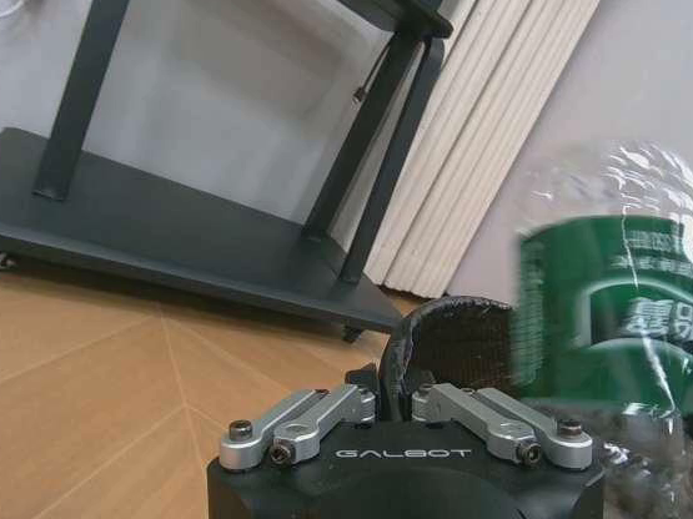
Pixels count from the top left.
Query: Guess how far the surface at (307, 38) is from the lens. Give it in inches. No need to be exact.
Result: I'd estimate 41 inches.
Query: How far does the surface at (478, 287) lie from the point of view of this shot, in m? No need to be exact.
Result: Roughly 1.32 metres from the viewpoint.
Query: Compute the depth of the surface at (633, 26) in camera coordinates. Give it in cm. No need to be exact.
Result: Somewhere near 113 centimetres.
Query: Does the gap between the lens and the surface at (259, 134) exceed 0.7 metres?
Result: yep
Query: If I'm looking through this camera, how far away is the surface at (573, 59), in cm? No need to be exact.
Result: It's roughly 123 centimetres from the lens.
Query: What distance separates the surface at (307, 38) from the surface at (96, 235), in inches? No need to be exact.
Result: It comes to 25 inches.
